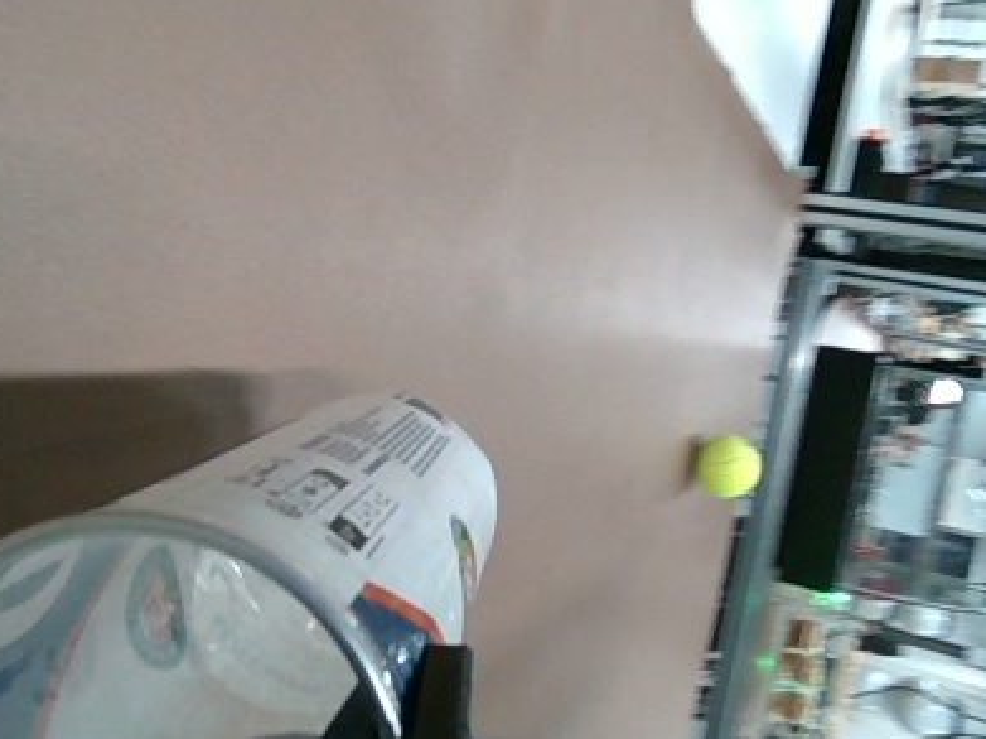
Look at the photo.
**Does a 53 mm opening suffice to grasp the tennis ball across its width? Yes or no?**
No

